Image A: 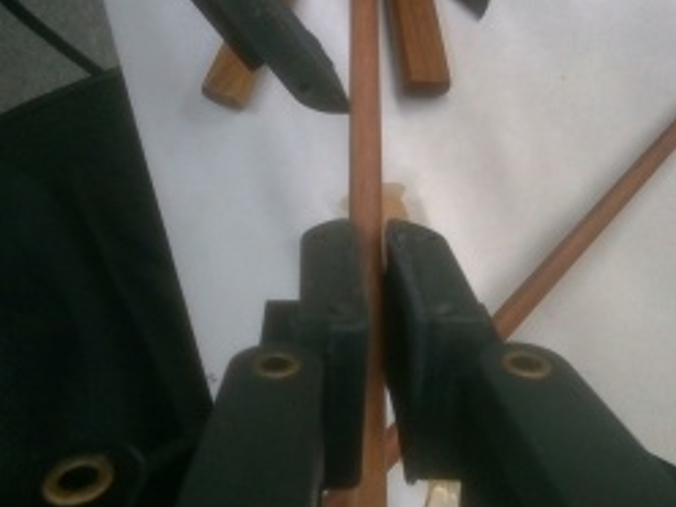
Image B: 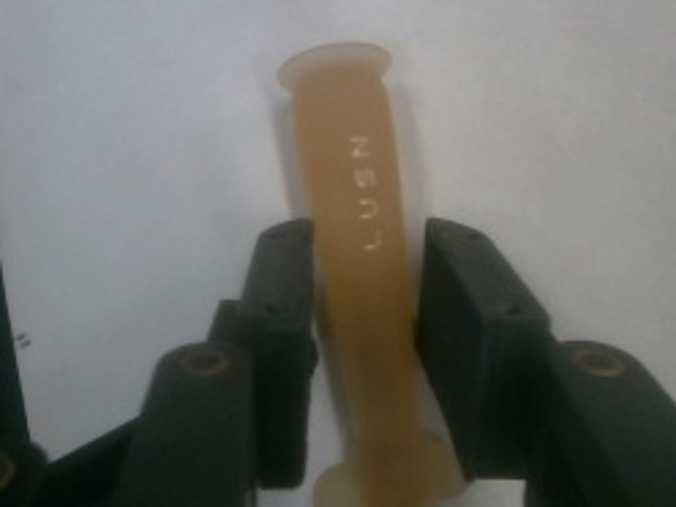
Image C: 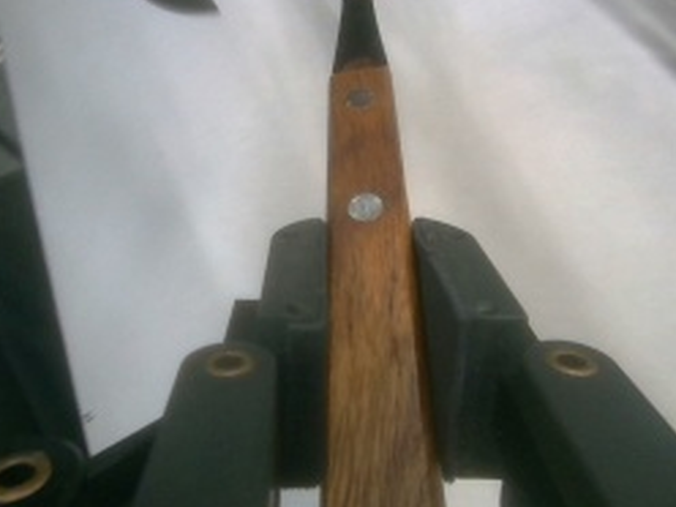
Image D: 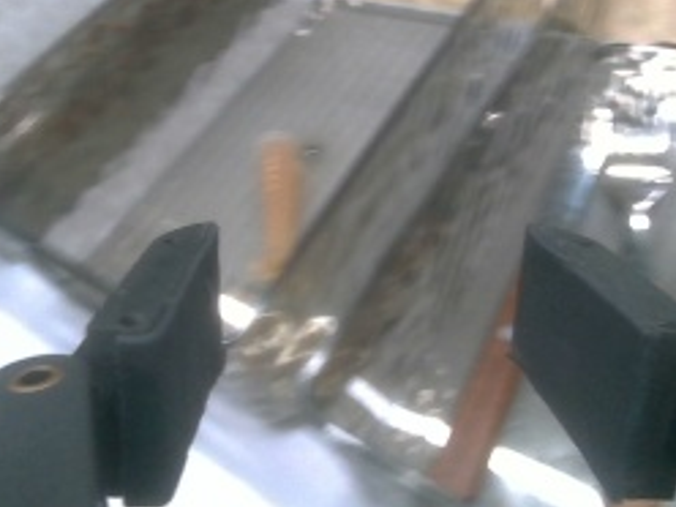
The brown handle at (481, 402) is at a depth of 8.6 inches.
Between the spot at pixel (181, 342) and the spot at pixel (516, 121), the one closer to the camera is the spot at pixel (181, 342).
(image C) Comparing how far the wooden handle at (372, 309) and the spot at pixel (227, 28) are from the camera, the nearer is the wooden handle at (372, 309).
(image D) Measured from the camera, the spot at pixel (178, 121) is 12.8 inches away.
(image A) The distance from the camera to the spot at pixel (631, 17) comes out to 7.7 inches.
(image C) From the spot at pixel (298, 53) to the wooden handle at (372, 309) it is 6.5 inches.
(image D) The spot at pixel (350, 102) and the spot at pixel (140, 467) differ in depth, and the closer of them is the spot at pixel (140, 467).
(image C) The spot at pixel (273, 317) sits 2.9 inches from the camera.
